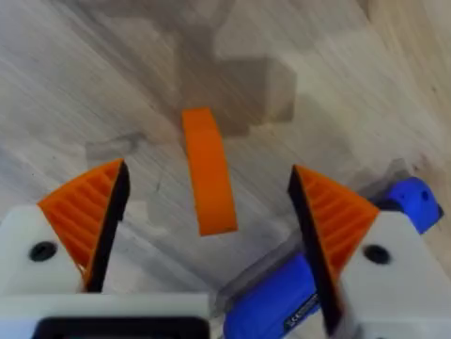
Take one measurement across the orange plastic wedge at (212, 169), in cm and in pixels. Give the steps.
Real size ≈ 1.8 cm
Endpoints: (191, 173), (226, 167)
Apparent size = sqrt((226 - 191)^2 + (173 - 167)^2) = 36 px
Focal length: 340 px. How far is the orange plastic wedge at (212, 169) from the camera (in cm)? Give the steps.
Depth = focal length * real size / apparent size = 340 * 1.8 / 36 = 17.0 cm
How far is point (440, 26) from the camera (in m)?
0.237
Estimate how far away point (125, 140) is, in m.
0.242
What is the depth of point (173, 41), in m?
0.221
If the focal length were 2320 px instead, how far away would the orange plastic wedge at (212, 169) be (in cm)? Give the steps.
Depth = focal length * real size / apparent size = 2320 * 1.8 / 36 = 116.0 cm
